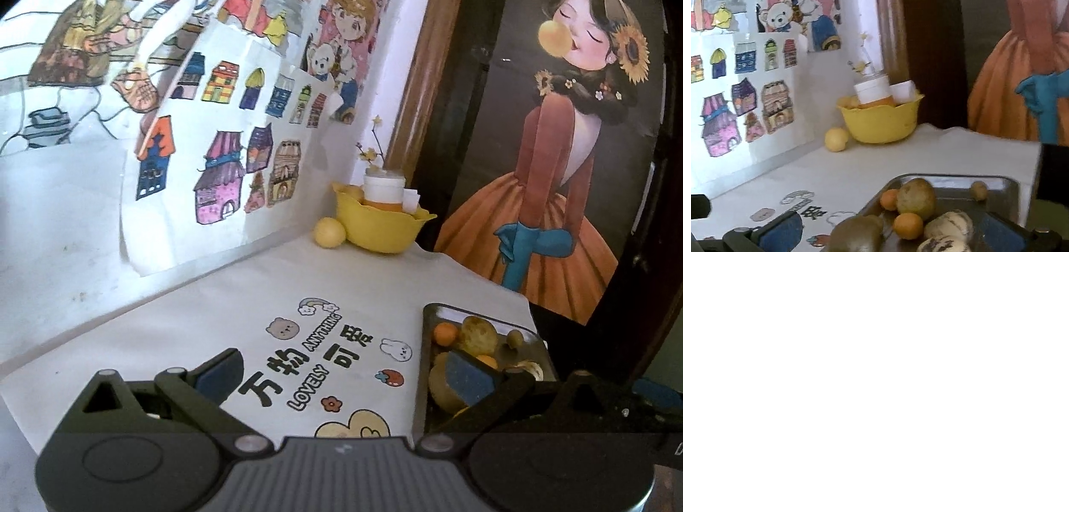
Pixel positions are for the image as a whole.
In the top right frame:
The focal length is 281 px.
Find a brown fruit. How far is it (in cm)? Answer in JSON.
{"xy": [857, 238], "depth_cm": 27.1}
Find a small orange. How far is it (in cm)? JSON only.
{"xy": [908, 225], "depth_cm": 31.5}
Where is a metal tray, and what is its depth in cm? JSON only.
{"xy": [1010, 188], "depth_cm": 37.6}
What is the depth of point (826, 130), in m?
0.69
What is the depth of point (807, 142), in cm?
64.0
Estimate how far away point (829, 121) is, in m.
0.70
